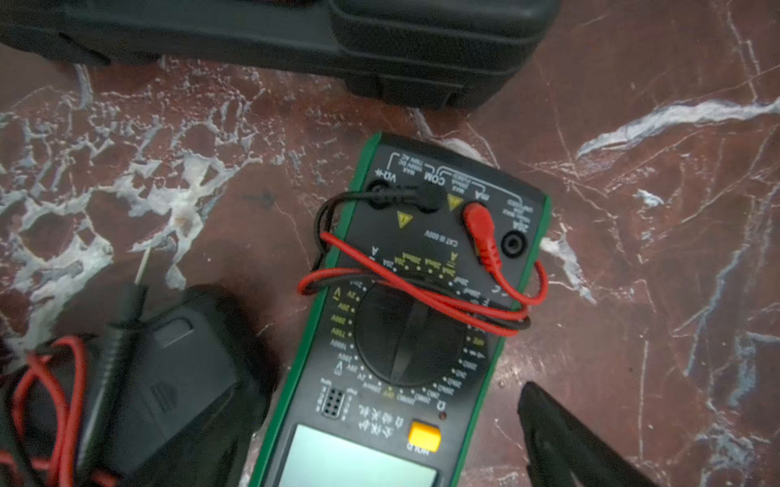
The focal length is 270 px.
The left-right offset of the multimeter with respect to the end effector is 0.004 m to the left.
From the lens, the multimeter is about 0.115 m away.
